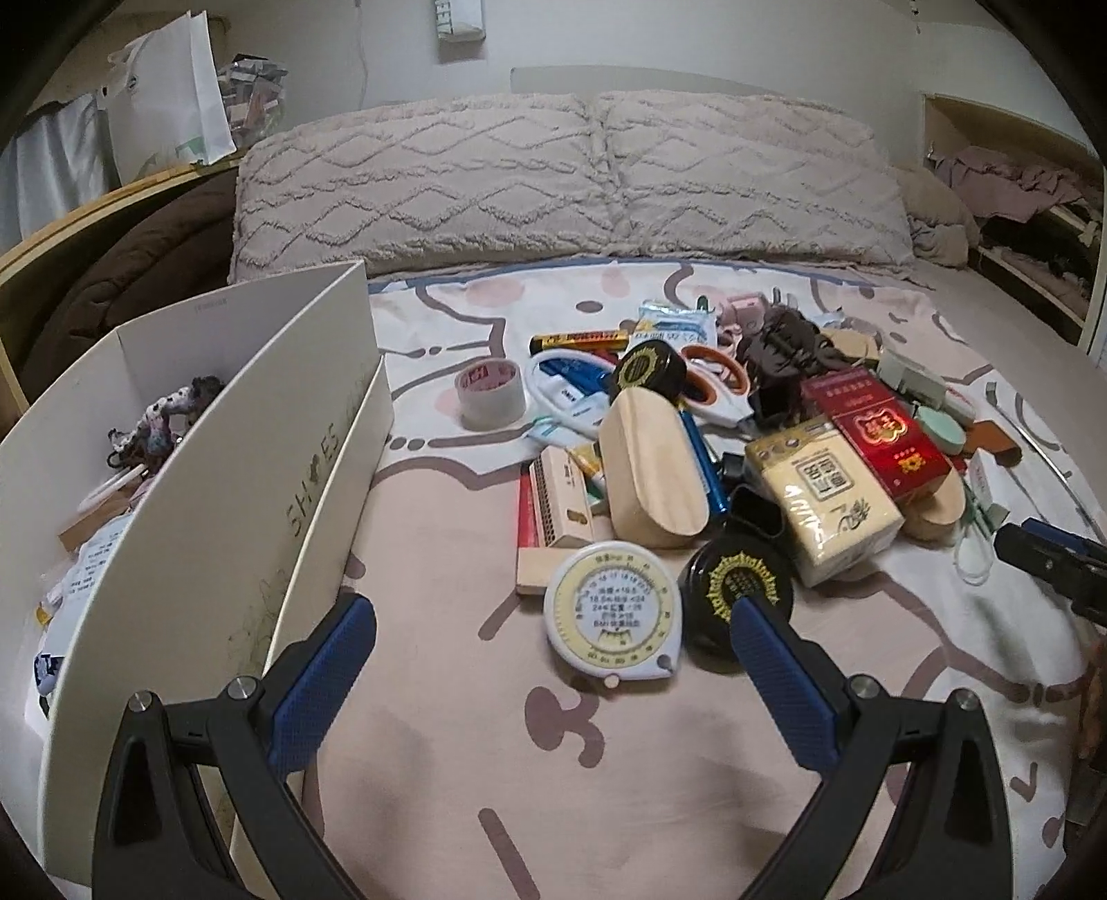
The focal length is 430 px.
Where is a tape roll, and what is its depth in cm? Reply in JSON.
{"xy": [489, 391], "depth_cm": 25.8}
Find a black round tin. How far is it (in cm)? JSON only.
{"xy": [737, 580], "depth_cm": 14.9}
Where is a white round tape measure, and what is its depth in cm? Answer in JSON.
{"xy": [611, 614], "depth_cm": 14.8}
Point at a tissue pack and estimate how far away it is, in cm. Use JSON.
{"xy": [820, 505], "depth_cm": 15.6}
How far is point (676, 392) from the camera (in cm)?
23.0
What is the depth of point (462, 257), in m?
0.549
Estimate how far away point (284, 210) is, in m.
0.480
